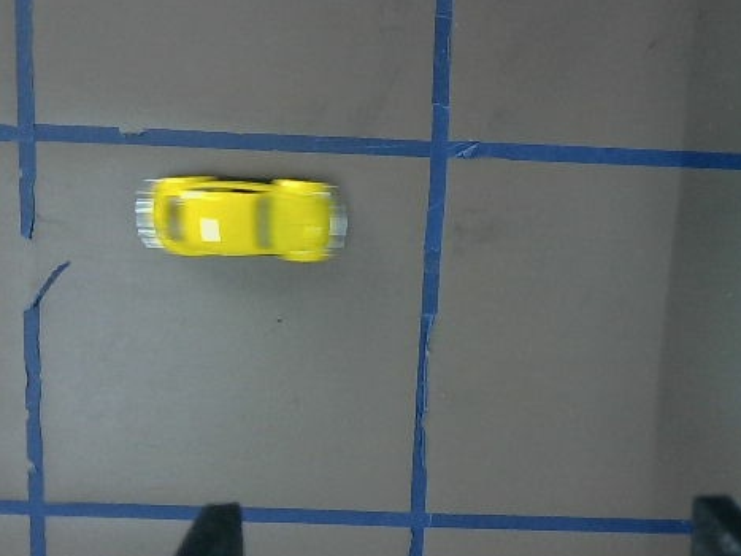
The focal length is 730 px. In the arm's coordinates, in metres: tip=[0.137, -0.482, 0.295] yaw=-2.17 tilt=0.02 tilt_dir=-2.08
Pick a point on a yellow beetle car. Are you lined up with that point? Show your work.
Yellow beetle car: at (194, 216)
Where the gripper would land: (421, 299)
Gap right in the picture: about -0.131 m
Gap up in the picture: about 0.056 m
Picture right, in the arm's axes = (cos(yaw), sin(yaw)) = (cos(-2.17), sin(-2.17)) = (-0.564, -0.826)
Picture up, in the arm's axes = (-sin(yaw), cos(yaw)) = (0.826, -0.564)
Move = gap right * picture right + gap up * picture up = -0.131 * (-0.564, -0.826) + 0.056 * (0.826, -0.564) = (0.120, 0.077) m
Target = tip + move = (0.137, -0.482) + (0.120, 0.077) = (0.257, -0.405) m
Distance to move = sqrt(0.120^2 + 0.077^2) = 0.143 m
Lined up (within 0.02 m)? 0.143 >= 0.02, so no
